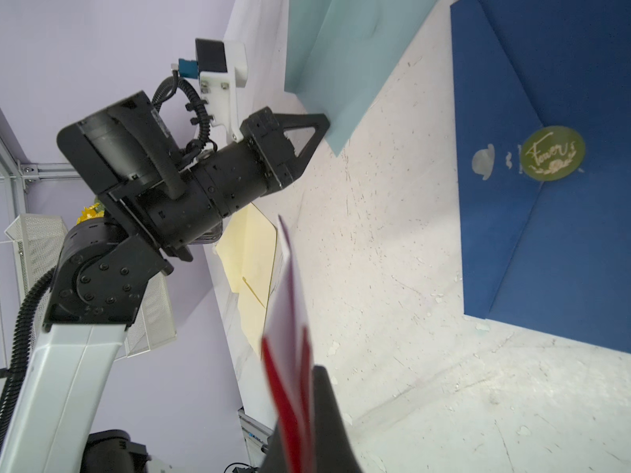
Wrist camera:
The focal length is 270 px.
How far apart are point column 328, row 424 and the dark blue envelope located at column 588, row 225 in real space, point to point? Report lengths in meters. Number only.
0.187
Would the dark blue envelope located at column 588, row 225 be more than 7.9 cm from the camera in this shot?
yes
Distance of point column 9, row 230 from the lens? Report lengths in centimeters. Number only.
54.1
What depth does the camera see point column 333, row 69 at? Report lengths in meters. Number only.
0.292
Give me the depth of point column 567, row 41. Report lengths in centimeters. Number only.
15.3
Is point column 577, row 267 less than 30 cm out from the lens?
yes
